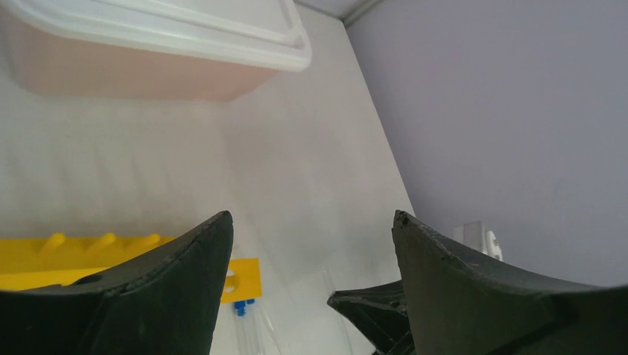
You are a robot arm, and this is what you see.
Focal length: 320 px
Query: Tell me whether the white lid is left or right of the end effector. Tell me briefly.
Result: Pretty sure it's left.
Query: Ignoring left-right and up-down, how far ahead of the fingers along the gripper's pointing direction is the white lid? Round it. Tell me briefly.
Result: Around 24 cm to go.
